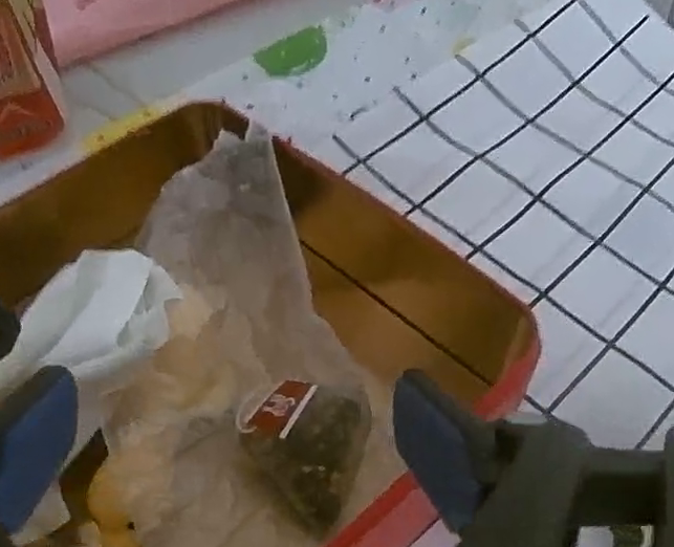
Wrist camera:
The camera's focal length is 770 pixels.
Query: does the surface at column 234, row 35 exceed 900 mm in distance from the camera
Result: No
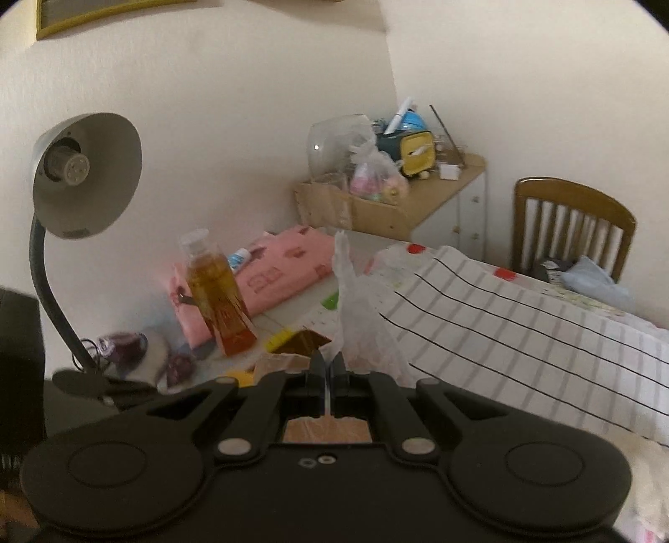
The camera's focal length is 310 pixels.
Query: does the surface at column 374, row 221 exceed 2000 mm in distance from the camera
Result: No
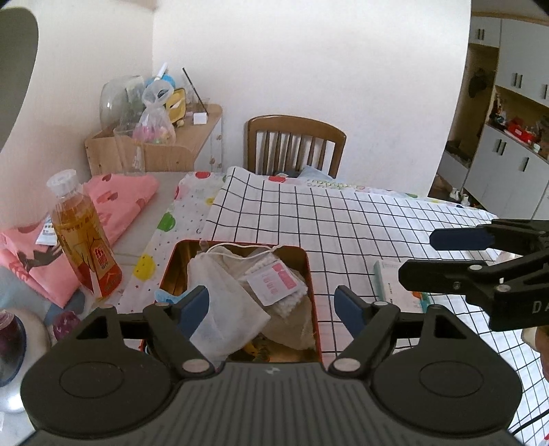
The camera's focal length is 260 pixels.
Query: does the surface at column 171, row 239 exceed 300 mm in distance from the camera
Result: Yes
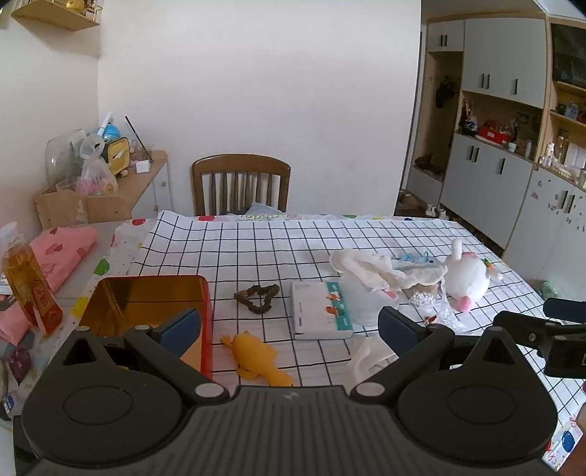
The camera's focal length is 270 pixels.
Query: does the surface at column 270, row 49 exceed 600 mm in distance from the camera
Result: Yes
